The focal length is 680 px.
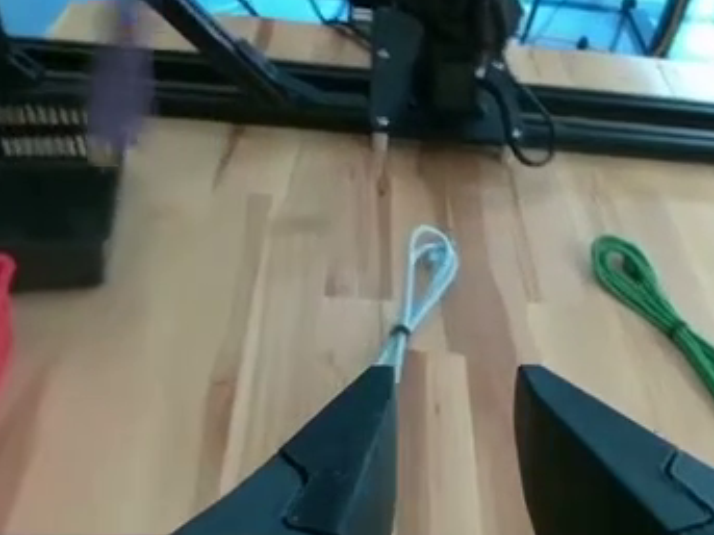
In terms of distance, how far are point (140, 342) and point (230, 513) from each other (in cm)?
35.8

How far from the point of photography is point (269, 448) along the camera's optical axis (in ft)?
1.18

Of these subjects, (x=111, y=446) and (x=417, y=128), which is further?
(x=417, y=128)

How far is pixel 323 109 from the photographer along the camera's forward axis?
1.812 ft

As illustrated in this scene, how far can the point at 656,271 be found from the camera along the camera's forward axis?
0.47m

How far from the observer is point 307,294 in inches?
17.16

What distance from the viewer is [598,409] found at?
0.09 meters

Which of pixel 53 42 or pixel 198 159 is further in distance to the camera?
pixel 53 42

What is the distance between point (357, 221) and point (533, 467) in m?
0.40

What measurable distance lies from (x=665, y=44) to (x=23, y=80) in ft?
8.43

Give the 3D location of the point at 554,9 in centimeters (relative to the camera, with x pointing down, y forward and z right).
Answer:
(-109.0, 281.0, 83.9)

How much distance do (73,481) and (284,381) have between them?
117mm

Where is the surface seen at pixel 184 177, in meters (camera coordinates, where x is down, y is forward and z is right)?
(-0.066, 0.510, -0.127)

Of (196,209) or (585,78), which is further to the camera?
(585,78)

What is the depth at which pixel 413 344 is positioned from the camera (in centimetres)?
41.2

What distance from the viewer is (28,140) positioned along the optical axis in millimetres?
500

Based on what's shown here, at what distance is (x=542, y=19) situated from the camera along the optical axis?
2745mm

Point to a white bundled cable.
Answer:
[427, 286]
